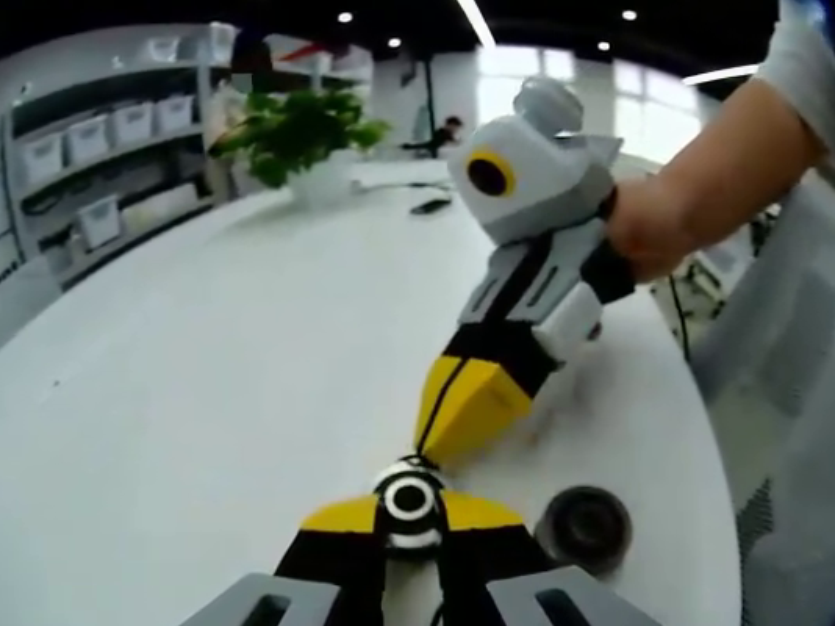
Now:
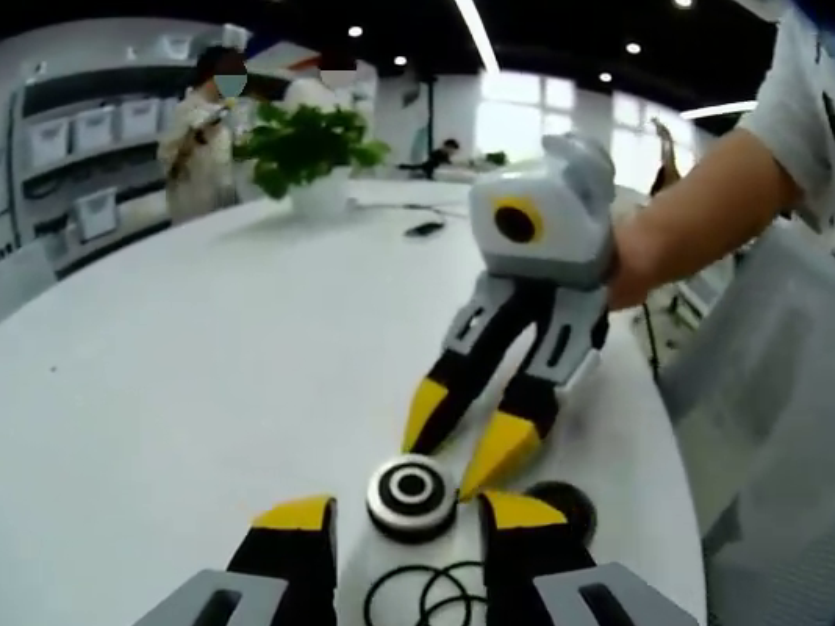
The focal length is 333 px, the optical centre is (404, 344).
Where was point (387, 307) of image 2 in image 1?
[392, 291]
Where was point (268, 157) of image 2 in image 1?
[263, 147]
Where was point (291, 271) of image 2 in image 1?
[292, 261]
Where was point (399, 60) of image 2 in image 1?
[393, 42]
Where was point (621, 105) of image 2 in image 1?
[622, 73]
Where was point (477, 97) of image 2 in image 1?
[476, 74]
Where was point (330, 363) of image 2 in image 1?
[332, 357]
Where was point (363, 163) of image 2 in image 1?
[363, 144]
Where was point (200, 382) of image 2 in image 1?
[197, 387]
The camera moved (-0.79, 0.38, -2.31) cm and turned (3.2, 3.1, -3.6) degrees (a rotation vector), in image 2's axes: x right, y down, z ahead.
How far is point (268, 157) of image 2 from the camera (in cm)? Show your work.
In image 1: (263, 147)
Lens distortion: too large to triangulate
Estimated depth ≈ 58.9 cm
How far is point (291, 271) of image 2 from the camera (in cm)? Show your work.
In image 1: (292, 261)
Lens distortion: small
Corrected for the turn = (292, 261) rotated by (-3.2, -3.1, 3.6) degrees = (278, 272)
Shift in x = 278 - 291 = -13 px
Pixels from centre = 278 - 404 = -126 px
Depth = (focal length × move right - pixels from centre × move ahead) / shift = (333 × (-0.79) - (-126) × (-2.31)) / (-13) = (-263.07 - 291.06) / (-13) = -554.13 / (-13) = 42.6 cm
